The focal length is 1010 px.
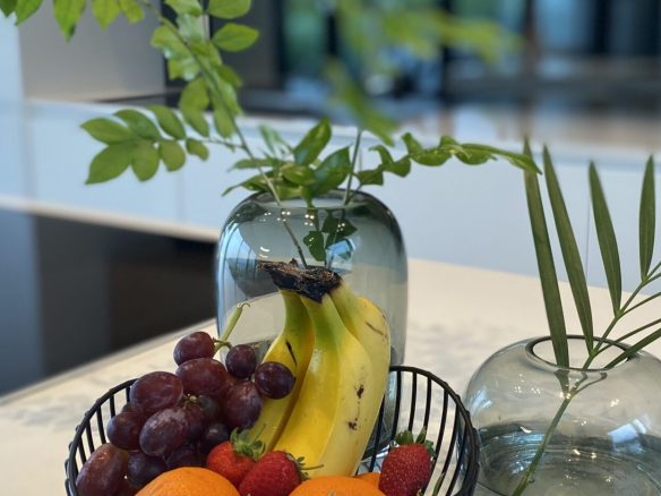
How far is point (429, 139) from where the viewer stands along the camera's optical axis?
6.34 feet

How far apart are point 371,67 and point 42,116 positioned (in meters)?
1.03

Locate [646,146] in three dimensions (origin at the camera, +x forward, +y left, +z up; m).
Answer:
(2.11, -0.68, 0.22)

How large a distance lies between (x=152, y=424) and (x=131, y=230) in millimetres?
1127

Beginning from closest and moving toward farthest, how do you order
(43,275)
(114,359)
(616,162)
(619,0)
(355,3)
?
(355,3), (114,359), (43,275), (616,162), (619,0)

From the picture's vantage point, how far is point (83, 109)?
1.08 m

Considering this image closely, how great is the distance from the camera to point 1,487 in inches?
29.5

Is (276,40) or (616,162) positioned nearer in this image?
(616,162)

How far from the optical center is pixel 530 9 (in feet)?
11.4

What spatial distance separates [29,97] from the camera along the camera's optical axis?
1249 millimetres

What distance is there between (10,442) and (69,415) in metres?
0.07

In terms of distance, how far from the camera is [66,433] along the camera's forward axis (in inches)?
33.2

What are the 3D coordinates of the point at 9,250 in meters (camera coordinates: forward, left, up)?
(1.55, 0.48, 0.00)

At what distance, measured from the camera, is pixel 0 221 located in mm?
1770

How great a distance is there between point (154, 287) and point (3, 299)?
0.19 meters

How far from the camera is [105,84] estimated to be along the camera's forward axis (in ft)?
3.39

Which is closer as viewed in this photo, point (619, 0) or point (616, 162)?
point (616, 162)

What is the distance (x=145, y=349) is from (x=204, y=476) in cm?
53

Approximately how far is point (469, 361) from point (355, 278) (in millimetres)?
271

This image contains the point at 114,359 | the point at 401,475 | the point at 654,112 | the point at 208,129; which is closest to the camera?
the point at 401,475

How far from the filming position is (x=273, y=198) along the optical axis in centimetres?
74

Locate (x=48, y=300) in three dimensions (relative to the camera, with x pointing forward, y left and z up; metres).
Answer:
(1.25, 0.34, -0.06)

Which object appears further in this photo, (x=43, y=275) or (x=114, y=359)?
(x=43, y=275)
